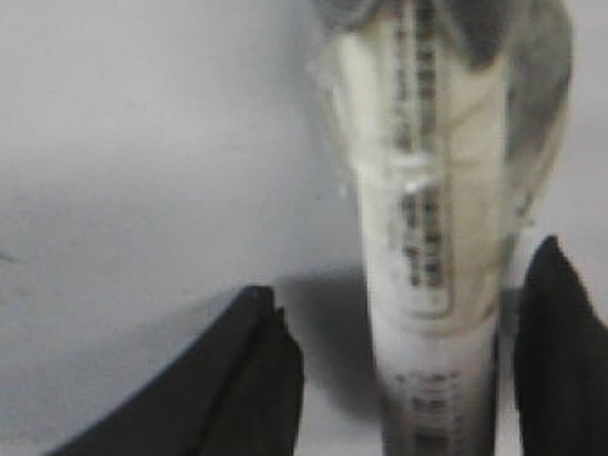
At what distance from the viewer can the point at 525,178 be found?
0.310ft

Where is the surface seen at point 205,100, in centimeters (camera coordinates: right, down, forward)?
(-1.1, -1.5, 10.5)

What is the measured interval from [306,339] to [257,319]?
0.081 feet

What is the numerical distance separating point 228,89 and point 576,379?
0.050 meters

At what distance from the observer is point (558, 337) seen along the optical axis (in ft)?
0.317

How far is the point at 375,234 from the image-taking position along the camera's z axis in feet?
0.288

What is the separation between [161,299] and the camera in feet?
0.403

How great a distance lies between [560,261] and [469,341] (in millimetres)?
26

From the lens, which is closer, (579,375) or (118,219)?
(579,375)

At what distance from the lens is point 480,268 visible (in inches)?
3.51

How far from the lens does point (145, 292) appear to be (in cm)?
12.2

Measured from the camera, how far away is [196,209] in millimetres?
114

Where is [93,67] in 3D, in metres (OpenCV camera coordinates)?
(-0.024, -0.018, 0.103)

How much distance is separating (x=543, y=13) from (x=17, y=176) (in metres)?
0.065

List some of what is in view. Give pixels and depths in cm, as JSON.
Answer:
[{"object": "marker", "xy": [435, 351], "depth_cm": 9.3}]

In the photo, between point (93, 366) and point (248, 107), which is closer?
point (248, 107)

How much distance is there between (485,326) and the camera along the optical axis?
0.095 meters

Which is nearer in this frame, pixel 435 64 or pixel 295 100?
pixel 435 64
